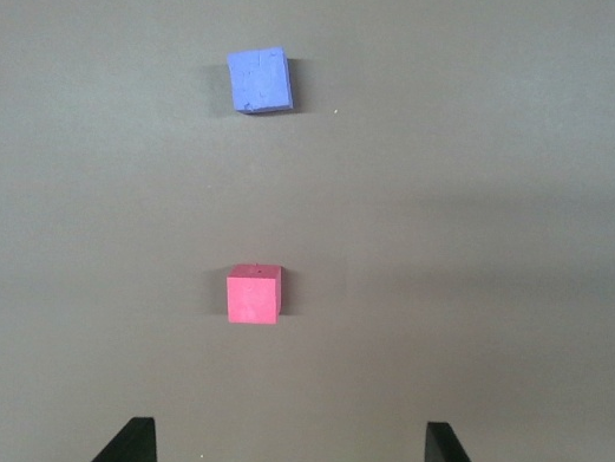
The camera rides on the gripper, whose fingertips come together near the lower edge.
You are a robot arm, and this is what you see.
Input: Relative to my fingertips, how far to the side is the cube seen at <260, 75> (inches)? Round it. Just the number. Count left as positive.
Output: 2
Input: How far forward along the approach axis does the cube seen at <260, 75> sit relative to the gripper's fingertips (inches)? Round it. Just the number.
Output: 14
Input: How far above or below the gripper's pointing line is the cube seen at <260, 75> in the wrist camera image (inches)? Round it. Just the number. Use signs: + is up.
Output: 10
